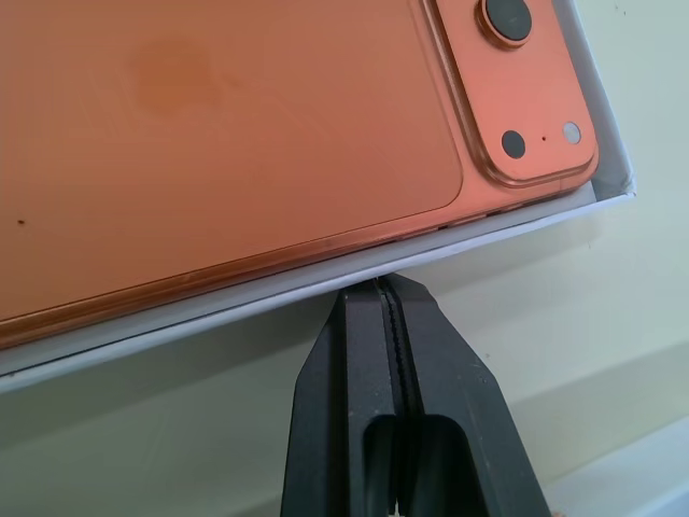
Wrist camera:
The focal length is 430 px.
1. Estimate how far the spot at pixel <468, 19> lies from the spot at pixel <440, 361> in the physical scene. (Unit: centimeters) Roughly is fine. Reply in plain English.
The actual distance between the spot at pixel <440, 361> and the spot at pixel <468, 19> is close to 8 centimeters.
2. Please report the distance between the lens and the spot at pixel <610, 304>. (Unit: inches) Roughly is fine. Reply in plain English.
The spot at pixel <610, 304> lies at roughly 5 inches from the camera.
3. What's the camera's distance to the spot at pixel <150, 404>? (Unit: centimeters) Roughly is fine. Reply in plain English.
From the viewpoint of this photo, the spot at pixel <150, 404> is 9 centimeters away.
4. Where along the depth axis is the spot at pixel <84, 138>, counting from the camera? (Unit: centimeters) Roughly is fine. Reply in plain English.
The spot at pixel <84, 138> has a depth from the camera of 7 centimeters.
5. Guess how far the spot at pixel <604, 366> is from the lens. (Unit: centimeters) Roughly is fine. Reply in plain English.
Along the camera's viewing axis, the spot at pixel <604, 366> is 12 centimeters out.
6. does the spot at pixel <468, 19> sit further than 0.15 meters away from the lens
no
